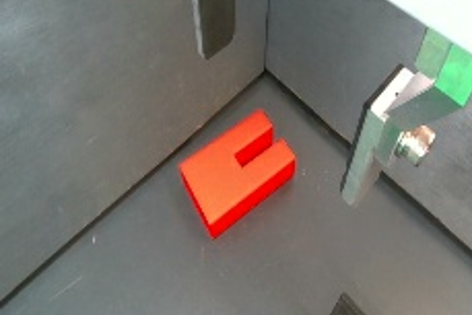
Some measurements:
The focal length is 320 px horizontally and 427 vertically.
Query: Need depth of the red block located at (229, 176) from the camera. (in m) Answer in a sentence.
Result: The red block located at (229, 176) is at a depth of 0.316 metres.
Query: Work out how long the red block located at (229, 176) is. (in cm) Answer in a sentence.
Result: Lengthwise, the red block located at (229, 176) comes in at around 10.0 centimetres.
